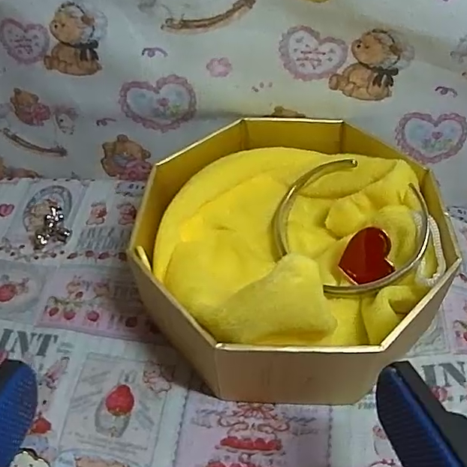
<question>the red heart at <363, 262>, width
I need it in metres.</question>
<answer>0.021</answer>
